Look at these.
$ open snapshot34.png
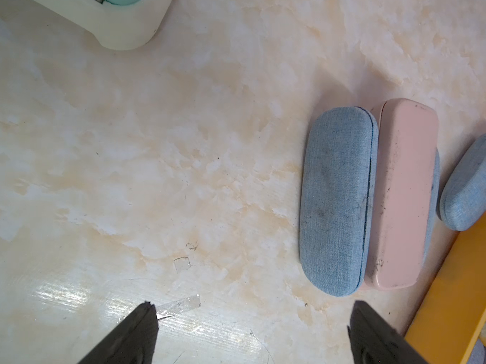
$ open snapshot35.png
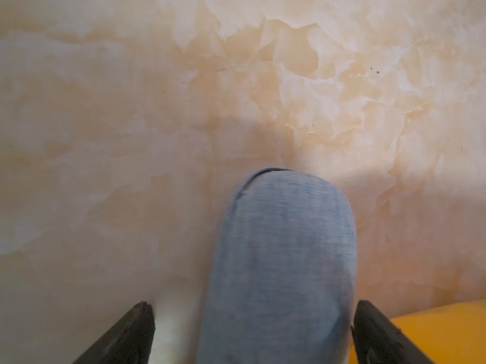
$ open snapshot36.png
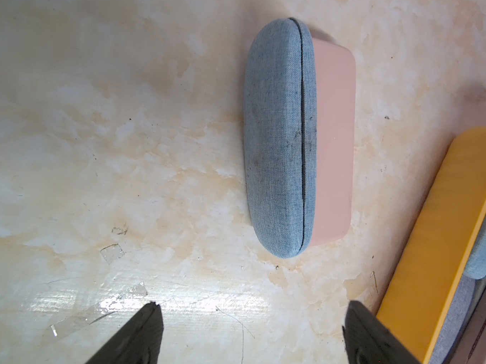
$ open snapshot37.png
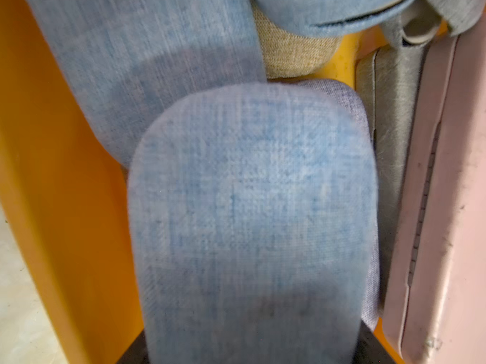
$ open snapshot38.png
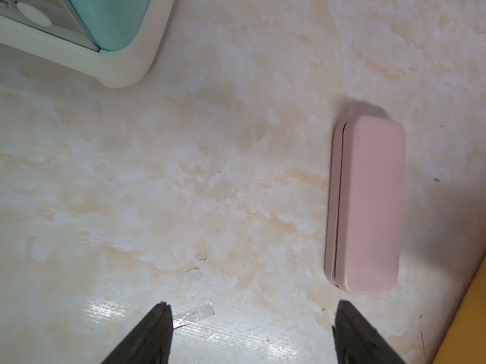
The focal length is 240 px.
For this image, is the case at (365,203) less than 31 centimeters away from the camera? Yes.
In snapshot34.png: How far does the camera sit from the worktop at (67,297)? Approximately 17.0 centimeters.
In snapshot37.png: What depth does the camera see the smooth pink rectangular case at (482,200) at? Approximately 10.3 centimeters.
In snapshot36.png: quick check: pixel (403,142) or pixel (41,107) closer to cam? Pixel (41,107).
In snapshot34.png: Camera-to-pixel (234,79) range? Approximately 20.5 centimeters.
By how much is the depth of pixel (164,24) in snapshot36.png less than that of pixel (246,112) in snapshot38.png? 5.4 centimeters.
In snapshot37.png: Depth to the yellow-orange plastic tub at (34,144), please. Approximately 7.6 centimeters.
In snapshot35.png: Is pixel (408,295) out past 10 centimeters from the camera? Yes.
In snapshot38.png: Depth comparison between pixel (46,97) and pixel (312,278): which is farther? Pixel (312,278).
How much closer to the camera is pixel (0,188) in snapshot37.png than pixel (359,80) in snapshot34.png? 18.8 centimeters.
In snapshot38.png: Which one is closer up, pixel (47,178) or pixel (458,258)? Pixel (47,178).
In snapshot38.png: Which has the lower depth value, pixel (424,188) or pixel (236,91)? Pixel (236,91).
